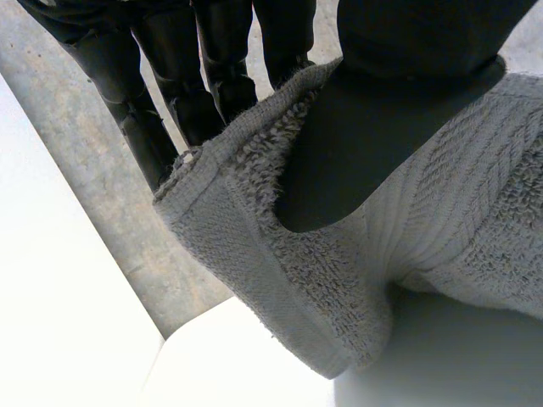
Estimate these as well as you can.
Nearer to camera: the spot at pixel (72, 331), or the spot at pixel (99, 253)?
Looks like the spot at pixel (72, 331).
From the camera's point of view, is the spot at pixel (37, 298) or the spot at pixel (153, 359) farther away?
Farther: the spot at pixel (153, 359)
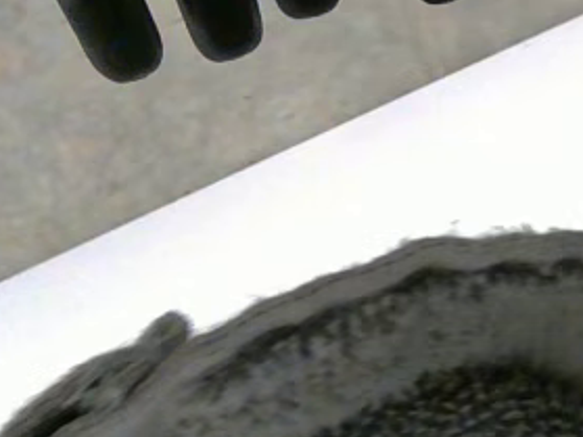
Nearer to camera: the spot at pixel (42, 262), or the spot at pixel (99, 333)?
Looks like the spot at pixel (99, 333).
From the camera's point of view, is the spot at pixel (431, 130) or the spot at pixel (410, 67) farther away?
Farther: the spot at pixel (410, 67)
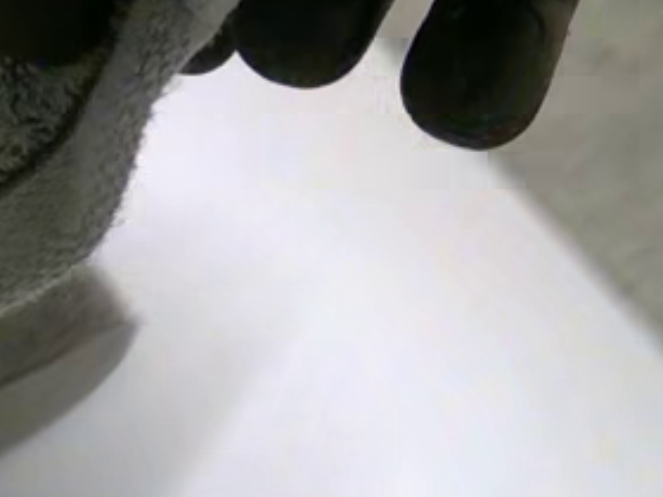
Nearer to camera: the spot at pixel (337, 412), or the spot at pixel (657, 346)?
Looks like the spot at pixel (337, 412).
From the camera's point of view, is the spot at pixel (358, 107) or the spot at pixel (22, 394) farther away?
Farther: the spot at pixel (358, 107)
